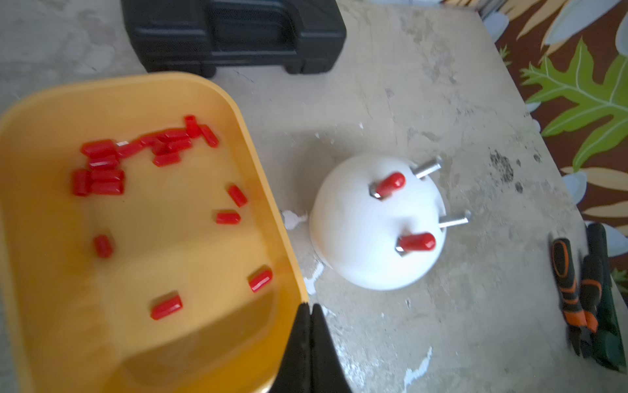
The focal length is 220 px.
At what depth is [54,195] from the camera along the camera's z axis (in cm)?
17.6

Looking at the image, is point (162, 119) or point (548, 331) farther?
point (548, 331)

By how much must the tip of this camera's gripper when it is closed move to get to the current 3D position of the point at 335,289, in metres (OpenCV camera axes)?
(0.026, 0.051, 0.151)

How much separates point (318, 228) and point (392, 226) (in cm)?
6.3

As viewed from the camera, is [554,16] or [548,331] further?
[554,16]

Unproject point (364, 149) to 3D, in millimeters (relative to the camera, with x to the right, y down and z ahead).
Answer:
(73, -56, 307)

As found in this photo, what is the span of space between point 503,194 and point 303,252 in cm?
35.8

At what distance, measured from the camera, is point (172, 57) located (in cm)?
21.8

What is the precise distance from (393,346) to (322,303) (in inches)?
3.79

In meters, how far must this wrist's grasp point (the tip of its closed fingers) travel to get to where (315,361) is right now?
0.031

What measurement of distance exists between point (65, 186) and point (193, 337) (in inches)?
6.49

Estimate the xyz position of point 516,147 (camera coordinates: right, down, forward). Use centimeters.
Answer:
(38.6, -8.0, 41.2)

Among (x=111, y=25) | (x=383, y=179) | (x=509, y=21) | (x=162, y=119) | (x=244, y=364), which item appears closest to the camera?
(x=383, y=179)

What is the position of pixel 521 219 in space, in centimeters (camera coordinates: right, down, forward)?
(34.9, 4.2, 36.5)

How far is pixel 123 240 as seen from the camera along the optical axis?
199 millimetres

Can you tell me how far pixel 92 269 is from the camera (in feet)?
0.603

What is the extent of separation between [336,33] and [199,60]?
0.158 meters

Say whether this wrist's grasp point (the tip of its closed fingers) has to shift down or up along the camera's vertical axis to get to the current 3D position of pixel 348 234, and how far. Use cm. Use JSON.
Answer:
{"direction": "up", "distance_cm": 2.1}

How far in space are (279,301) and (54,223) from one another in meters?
0.188

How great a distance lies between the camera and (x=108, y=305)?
7.17 inches

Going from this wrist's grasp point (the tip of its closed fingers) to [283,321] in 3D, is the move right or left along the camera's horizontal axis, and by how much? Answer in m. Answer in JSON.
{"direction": "left", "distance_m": 0.026}

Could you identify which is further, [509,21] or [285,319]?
[509,21]

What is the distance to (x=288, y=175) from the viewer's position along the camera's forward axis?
0.264 metres

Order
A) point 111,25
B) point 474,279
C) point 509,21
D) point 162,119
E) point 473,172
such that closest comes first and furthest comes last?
1. point 162,119
2. point 111,25
3. point 474,279
4. point 473,172
5. point 509,21

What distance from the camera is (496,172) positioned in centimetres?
37.7

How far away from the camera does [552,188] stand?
0.413 meters

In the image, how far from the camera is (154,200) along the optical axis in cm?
21.4
